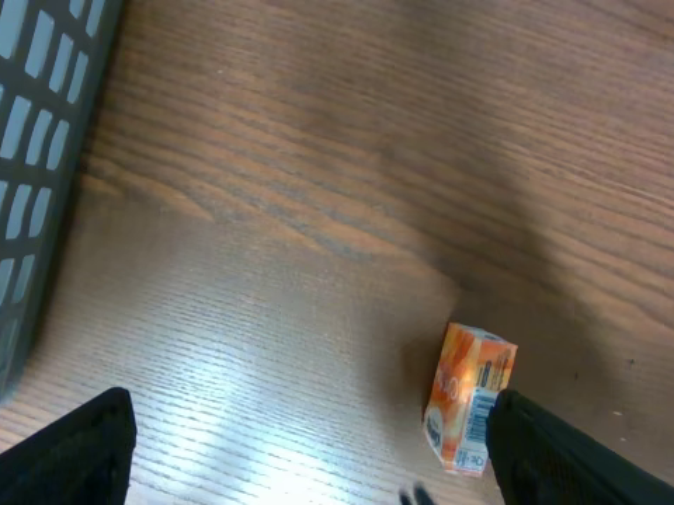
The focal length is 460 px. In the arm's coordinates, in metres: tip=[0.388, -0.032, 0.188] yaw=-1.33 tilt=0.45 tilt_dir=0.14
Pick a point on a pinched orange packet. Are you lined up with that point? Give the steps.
Pinched orange packet: pixel (475, 369)
Going straight down, the gripper lands at: (291, 303)
Error right in the picture ≈ 0.098 m
Error up in the picture ≈ -0.029 m
Picture right, in the arm's axes = (cos(yaw), sin(yaw)) = (cos(-1.33), sin(-1.33)) = (0.238, -0.971)
Picture up, in the arm's axes = (-sin(yaw), cos(yaw)) = (0.971, 0.238)
Move = error right · picture right + error up · picture up = 0.098 · (0.238, -0.971) + (-0.029) · (0.971, 0.238) = (-0.005, -0.102) m
Goal = tip + move = (0.388, -0.032) + (-0.005, -0.102) = (0.383, -0.134) m
Length of the move = √((-0.005)² + (-0.102)²) = 0.102 m
Lined up (within 0.02 m)? 0.102 ≥ 0.02, so no
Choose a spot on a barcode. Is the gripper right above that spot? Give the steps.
Barcode: pixel (471, 434)
Going straight down, the gripper lands at: (291, 303)
Error right in the picture ≈ 0.096 m
Error up in the picture ≈ -0.065 m
Picture right, in the arm's axes = (cos(yaw), sin(yaw)) = (cos(-1.33), sin(-1.33)) = (0.238, -0.971)
Picture up, in the arm's axes = (-sin(yaw), cos(yaw)) = (0.971, 0.238)
Move = error right · picture right + error up · picture up = 0.096 · (0.238, -0.971) + (-0.065) · (0.971, 0.238) = (-0.040, -0.109) m
Goal = tip + move = (0.388, -0.032) + (-0.040, -0.109) = (0.348, -0.141) m
Length of the move = √((-0.040)² + (-0.109)²) = 0.116 m
Lined up (within 0.02 m)? 0.116 ≥ 0.02, so no
